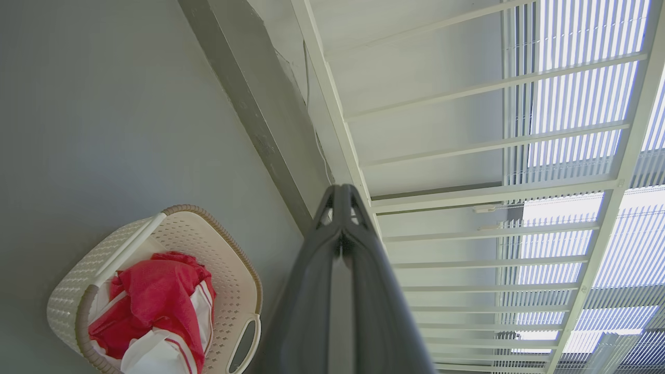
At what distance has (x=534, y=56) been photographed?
2.331ft

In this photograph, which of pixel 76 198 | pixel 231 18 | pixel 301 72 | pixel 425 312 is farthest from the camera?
pixel 425 312

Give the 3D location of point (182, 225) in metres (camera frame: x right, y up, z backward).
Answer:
(-0.257, -0.081, -0.434)

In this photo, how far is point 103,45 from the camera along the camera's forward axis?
42.6 centimetres

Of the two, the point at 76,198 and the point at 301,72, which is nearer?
the point at 76,198

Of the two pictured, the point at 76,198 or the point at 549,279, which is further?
the point at 549,279

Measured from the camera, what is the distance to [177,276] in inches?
16.26

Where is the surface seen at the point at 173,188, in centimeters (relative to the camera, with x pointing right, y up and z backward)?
(-32.7, -2.1, -51.8)

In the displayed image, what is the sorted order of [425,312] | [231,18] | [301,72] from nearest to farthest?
[231,18] < [301,72] < [425,312]

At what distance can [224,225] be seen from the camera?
0.63 m

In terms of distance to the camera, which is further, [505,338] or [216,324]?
[505,338]

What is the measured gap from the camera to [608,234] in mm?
847

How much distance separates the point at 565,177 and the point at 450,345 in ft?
3.75

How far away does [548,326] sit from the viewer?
1.16 meters

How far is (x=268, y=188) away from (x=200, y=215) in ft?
1.39

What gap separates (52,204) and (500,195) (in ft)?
3.69

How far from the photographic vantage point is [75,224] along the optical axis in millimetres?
356

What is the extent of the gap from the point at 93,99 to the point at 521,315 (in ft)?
5.75

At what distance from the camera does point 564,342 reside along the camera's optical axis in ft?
3.84

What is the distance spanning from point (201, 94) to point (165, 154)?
19.4 cm

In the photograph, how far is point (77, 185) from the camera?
36.7 centimetres

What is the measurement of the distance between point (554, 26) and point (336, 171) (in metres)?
0.90

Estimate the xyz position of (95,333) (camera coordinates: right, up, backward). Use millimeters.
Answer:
(-338, -224, -342)
